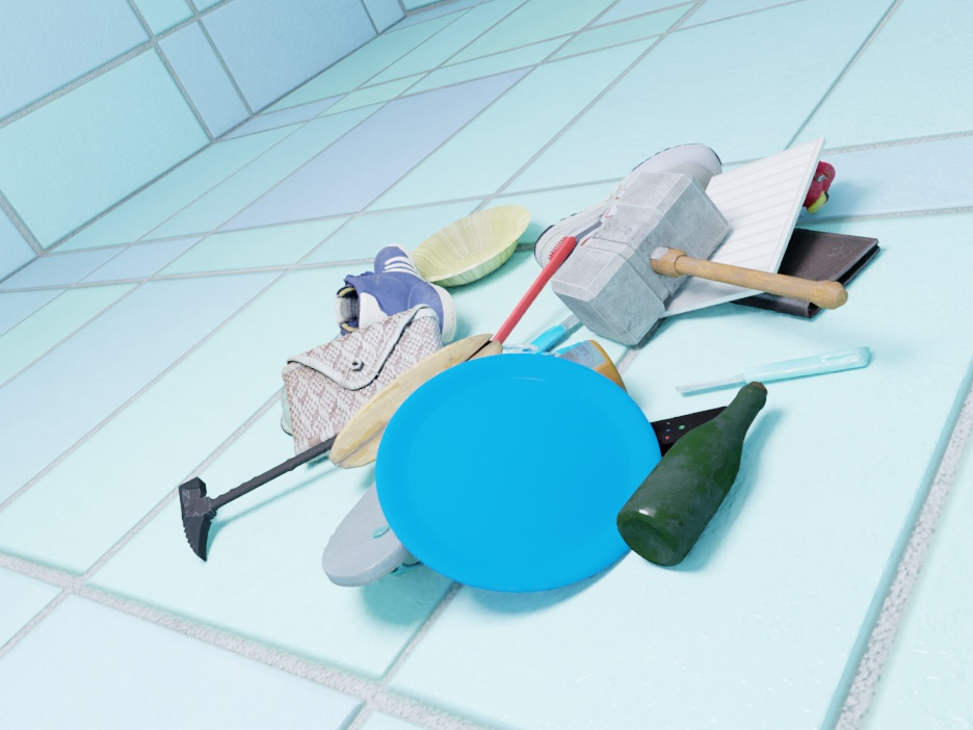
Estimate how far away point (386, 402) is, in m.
0.894
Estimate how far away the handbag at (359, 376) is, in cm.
100.6
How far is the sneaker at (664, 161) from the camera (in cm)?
106.6
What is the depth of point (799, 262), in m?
0.890
